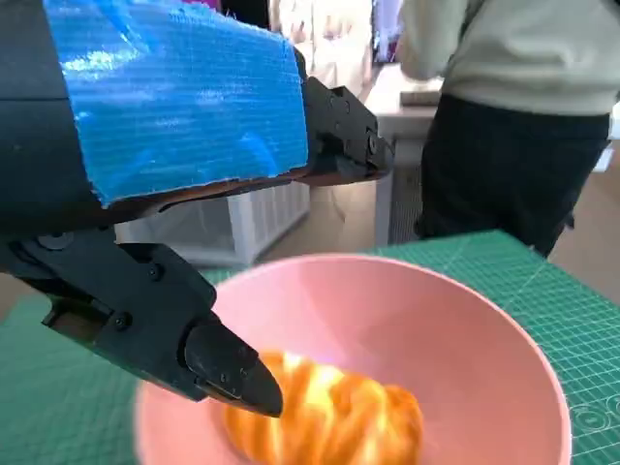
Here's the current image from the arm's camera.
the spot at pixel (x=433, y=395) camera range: 23.6 centimeters
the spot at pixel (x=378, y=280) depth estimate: 26.7 centimeters
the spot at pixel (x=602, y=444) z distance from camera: 23.8 centimeters
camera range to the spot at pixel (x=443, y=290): 24.7 centimeters
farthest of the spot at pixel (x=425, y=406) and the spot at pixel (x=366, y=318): The spot at pixel (x=366, y=318)
